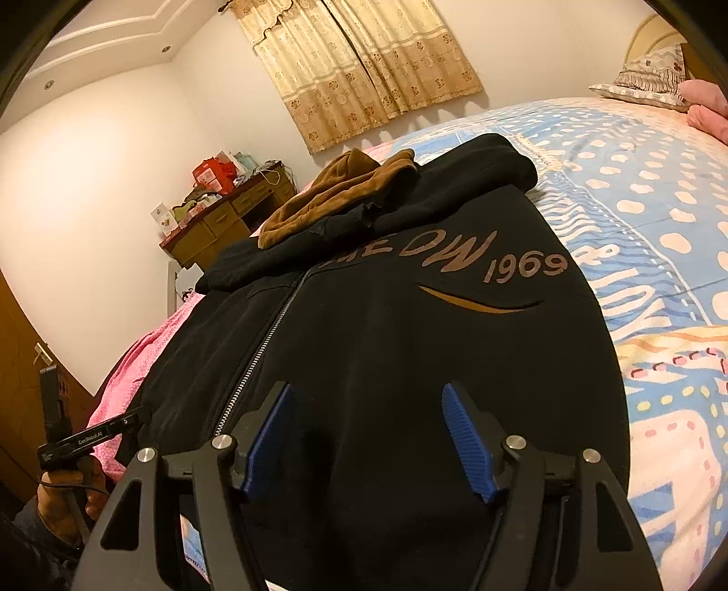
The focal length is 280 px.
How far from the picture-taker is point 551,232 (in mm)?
164

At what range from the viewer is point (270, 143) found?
2004mm

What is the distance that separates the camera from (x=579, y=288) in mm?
115

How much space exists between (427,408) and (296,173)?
2489 mm

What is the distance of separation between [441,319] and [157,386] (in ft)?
1.049

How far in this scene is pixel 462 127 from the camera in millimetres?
740

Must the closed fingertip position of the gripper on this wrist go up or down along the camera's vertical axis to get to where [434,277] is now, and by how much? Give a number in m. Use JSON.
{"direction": "up", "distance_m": 0.061}

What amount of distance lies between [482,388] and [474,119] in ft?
3.701

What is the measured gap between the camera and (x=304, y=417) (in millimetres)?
146

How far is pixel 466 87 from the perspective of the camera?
1.375 metres

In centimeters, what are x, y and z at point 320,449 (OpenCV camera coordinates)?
(-2.3, 6.7, 12.7)

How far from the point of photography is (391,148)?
0.926 m

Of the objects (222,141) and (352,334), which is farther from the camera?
(222,141)

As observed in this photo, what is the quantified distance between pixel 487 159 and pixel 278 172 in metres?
2.218

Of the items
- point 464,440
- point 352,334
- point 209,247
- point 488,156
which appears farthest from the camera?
point 209,247

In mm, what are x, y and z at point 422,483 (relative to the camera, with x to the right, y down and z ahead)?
(22, 66, 94)

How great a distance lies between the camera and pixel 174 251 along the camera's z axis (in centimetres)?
160.0

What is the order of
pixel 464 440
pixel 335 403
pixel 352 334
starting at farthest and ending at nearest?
pixel 352 334 → pixel 335 403 → pixel 464 440

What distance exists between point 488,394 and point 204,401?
214 millimetres

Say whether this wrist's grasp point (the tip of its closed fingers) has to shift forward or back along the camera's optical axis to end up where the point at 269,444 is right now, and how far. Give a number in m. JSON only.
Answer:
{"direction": "back", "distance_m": 0.048}

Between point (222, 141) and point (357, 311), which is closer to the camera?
point (357, 311)

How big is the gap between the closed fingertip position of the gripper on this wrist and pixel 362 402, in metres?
0.011

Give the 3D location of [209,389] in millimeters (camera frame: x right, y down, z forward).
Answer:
(-135, 65, 210)

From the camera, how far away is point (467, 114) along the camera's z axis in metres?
1.547

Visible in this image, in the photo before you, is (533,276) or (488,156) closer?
(533,276)

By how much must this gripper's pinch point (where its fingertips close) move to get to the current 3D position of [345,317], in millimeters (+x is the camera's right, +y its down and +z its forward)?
(-16, -34, 76)

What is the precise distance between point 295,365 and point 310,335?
1.12 inches
